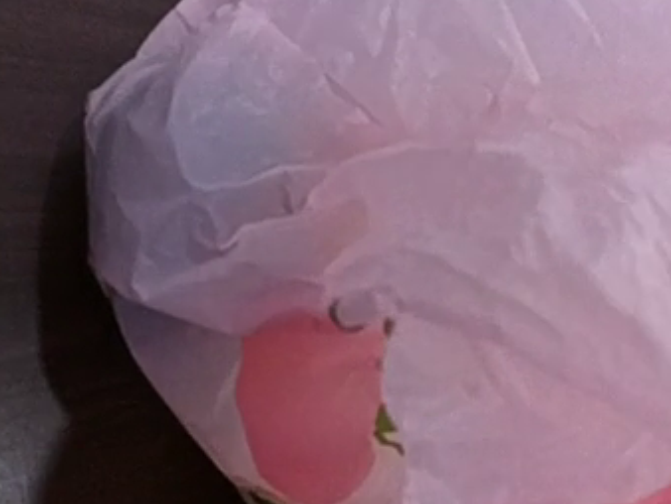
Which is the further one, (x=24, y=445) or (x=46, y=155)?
(x=46, y=155)

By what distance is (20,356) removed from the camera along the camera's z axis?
193 mm

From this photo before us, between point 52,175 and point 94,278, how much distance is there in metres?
0.04

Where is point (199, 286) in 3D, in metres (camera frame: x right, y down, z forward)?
(-0.037, 0.009, 0.178)

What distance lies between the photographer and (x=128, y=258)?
7.46 inches

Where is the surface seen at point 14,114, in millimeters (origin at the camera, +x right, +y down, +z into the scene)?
(-120, -53, 229)

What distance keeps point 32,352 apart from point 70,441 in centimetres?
3.1

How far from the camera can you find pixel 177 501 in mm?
204

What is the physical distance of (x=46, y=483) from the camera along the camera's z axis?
0.18 m

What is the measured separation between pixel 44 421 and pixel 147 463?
0.04 meters

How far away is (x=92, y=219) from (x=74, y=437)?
6.9 cm

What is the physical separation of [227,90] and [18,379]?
0.352ft

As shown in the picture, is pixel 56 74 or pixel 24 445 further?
pixel 56 74

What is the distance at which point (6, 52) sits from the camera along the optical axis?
238mm

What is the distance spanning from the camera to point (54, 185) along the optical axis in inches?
9.00

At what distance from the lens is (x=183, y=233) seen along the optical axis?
181 mm

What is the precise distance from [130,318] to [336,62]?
9.8cm

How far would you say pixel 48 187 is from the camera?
0.23m

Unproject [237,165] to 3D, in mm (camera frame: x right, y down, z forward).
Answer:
(-27, -24, 180)

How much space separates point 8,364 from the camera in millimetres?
190
